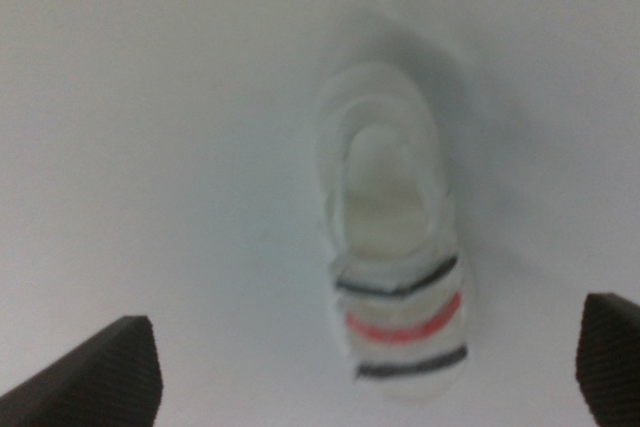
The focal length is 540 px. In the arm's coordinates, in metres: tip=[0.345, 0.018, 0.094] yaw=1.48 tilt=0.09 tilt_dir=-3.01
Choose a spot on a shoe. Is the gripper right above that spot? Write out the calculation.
Shoe: at (398, 268)
Where the gripper would land: (363, 248)
Offset right in the picture ≈ 0.011 m
Offset up in the picture ≈ -0.005 m
Picture right, in the arm's axes = (cos(yaw), sin(yaw)) = (cos(1.48), sin(1.48)) = (0.091, 0.996)
Picture up, in the arm's axes = (-sin(yaw), cos(yaw)) = (-0.996, 0.091)
Move = offset right × picture right + offset up × picture up = 0.011 × (0.091, 0.996) + (-0.005) × (-0.996, 0.091) = (0.006, 0.011) m
Goal = tip + move = (0.345, 0.018) + (0.006, 0.011) = (0.351, 0.029) m
Length of the move = √(0.006² + 0.011²) = 0.013 m
Lined up (within 0.02 m)? 0.013 < 0.02, so yes
